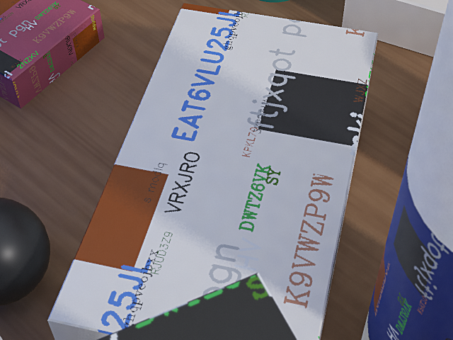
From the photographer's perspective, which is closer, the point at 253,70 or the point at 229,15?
the point at 253,70

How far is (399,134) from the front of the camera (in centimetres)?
50.9

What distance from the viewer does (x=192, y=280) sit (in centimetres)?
37.1

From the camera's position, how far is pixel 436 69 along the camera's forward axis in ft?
0.818

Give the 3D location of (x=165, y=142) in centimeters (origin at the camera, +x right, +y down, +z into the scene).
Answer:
(-3.2, -1.5, 42.3)

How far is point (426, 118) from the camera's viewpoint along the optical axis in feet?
0.859

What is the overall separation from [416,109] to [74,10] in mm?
236

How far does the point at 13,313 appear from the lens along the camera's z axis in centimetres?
43.4

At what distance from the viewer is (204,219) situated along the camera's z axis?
15.45 inches

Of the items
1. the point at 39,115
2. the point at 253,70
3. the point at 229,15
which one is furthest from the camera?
the point at 39,115

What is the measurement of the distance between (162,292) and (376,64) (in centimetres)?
25.6

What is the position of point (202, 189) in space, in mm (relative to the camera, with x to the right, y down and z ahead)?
(-12, 10, 404)

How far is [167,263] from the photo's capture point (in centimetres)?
37.7

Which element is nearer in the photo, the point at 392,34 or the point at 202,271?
the point at 202,271

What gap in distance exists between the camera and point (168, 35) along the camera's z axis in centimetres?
56.8

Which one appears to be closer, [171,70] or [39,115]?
[171,70]

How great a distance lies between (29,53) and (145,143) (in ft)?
0.466

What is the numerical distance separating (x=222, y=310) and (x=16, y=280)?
21.2cm

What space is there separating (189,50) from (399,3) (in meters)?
0.155

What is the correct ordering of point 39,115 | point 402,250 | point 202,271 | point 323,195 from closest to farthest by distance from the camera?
point 402,250
point 202,271
point 323,195
point 39,115

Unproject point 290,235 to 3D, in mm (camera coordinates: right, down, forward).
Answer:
(31, 31, 386)

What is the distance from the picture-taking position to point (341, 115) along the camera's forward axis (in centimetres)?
43.3

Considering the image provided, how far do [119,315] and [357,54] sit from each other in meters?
0.206
